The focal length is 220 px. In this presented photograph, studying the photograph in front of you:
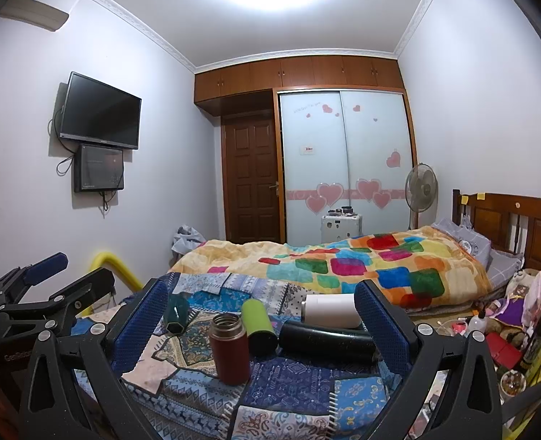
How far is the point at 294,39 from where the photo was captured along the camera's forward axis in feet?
6.09

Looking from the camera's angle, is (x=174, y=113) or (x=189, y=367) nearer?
(x=189, y=367)

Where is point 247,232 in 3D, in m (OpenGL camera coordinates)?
(-0.332, -0.184, -3.208)

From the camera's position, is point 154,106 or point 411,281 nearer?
point 411,281

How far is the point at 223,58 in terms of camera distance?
2.19 metres

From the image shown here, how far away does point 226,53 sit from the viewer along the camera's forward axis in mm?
2085

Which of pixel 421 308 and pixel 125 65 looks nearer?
pixel 421 308

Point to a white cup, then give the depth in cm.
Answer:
(331, 311), 44.4 cm

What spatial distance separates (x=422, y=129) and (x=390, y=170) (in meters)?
0.61

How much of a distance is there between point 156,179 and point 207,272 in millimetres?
1329

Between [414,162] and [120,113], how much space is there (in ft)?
9.24

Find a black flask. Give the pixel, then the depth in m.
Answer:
(324, 340), 0.356 m

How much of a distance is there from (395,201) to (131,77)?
2.83 m

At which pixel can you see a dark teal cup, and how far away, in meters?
(176, 316), 0.458 meters

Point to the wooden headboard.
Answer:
(495, 224)

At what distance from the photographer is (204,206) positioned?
9.084 feet

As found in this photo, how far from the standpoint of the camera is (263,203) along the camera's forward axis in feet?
10.16

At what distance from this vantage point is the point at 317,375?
0.32 meters

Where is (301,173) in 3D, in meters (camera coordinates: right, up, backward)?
(0.336, 0.502, -2.355)

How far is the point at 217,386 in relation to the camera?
294mm

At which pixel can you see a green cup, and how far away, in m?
(257,322), 0.422 m

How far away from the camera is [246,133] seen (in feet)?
9.93
